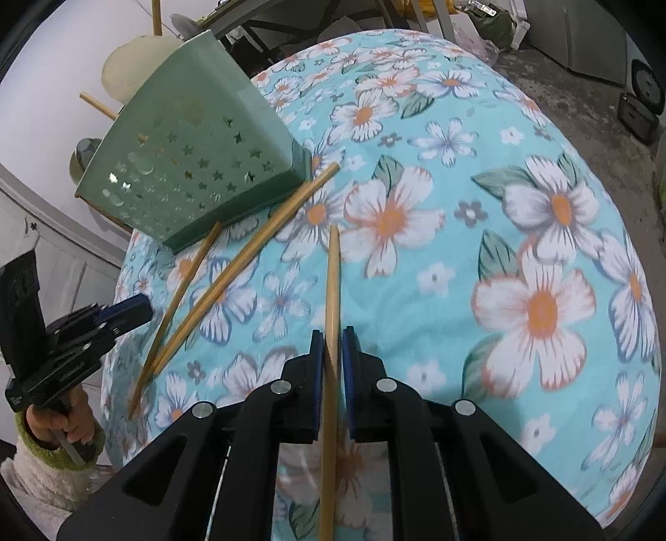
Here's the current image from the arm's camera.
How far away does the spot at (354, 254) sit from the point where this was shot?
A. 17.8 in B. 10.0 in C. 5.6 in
C.
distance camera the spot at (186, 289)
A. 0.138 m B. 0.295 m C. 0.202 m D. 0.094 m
C.
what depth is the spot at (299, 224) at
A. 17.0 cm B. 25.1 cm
A.
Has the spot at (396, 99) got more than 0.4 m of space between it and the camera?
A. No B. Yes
A.
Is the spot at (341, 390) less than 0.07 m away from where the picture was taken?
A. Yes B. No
B.
